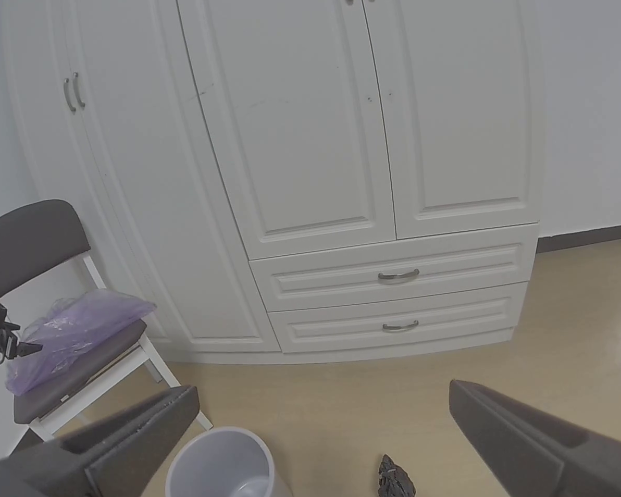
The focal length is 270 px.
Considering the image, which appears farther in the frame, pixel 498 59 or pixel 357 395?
pixel 357 395

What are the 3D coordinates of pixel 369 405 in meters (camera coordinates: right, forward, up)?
(0.175, 0.721, -0.466)

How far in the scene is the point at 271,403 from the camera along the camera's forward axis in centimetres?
79.7

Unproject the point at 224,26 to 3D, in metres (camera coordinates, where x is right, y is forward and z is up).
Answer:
(-0.190, 0.478, 0.485)

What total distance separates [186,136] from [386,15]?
1.718ft

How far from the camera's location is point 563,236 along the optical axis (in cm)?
110.3

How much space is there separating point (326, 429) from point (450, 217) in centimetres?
66.5

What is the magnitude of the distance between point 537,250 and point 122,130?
5.972 feet

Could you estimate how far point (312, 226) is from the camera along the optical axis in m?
0.67

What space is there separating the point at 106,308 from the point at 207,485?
482 mm

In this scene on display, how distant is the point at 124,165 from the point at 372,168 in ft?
2.18

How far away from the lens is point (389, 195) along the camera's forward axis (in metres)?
0.61

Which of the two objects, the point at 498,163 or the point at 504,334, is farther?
the point at 504,334

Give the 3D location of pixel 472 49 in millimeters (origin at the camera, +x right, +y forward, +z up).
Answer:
(339, 436, 422)

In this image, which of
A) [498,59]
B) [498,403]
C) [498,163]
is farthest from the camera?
[498,163]

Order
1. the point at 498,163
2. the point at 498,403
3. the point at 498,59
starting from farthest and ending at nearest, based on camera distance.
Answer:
1. the point at 498,163
2. the point at 498,59
3. the point at 498,403

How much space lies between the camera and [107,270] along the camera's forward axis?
84.1 cm

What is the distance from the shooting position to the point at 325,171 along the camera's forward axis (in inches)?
23.78

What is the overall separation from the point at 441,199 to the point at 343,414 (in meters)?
0.65

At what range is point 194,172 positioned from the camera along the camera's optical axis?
640 mm

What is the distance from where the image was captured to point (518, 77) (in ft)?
1.44

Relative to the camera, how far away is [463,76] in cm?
46.6

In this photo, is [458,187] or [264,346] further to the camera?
[264,346]
